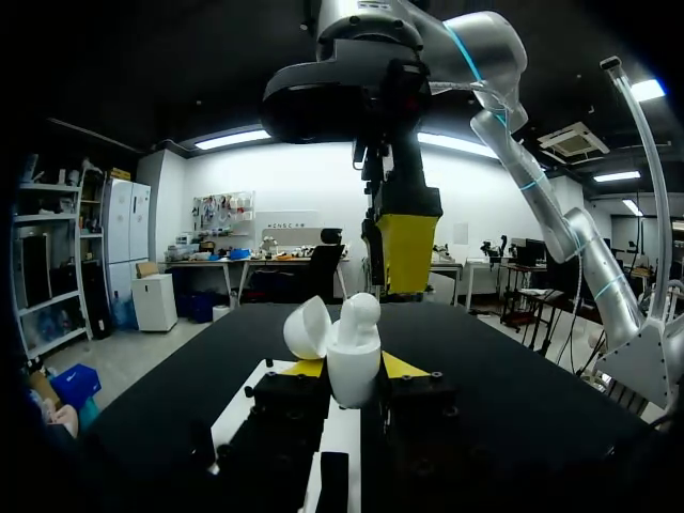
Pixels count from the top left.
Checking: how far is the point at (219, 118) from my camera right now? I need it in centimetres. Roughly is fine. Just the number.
226

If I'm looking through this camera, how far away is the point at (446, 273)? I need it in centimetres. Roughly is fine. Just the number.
251

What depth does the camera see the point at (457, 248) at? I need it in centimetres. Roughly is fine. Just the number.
262

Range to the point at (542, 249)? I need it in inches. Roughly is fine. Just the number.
119

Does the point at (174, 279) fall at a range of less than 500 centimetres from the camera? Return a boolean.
true

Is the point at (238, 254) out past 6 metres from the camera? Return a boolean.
false

